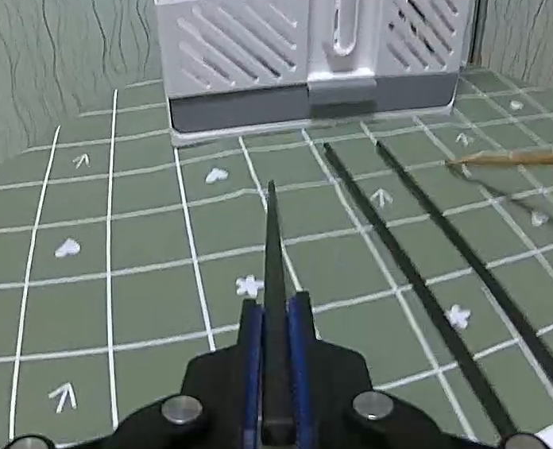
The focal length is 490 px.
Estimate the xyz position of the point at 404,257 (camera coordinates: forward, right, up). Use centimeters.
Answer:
(26.3, 7.0, -1.9)

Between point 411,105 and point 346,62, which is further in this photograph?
point 411,105

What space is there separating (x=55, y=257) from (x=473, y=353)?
23.2 centimetres

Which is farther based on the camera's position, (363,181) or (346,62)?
(346,62)

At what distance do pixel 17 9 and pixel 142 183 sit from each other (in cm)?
54.4

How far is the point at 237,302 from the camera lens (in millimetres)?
242

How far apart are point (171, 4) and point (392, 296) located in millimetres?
220

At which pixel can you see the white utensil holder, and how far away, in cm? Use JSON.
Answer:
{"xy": [311, 21], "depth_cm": 32.2}

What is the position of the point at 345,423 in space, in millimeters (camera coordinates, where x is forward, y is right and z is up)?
(76, 11, -33)

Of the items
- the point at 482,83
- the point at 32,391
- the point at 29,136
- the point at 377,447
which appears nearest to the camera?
the point at 377,447

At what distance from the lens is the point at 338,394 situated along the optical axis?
83 mm

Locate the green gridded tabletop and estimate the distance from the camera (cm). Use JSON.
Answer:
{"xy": [81, 307], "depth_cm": 23.8}

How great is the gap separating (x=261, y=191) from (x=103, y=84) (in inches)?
21.38

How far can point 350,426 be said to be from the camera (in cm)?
7.5

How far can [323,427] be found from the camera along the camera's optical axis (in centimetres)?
7.5

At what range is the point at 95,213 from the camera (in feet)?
0.97

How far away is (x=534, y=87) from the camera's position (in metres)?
0.45

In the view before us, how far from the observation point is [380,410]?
76 millimetres

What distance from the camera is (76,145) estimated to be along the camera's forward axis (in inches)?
14.18

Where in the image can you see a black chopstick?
[273,259]
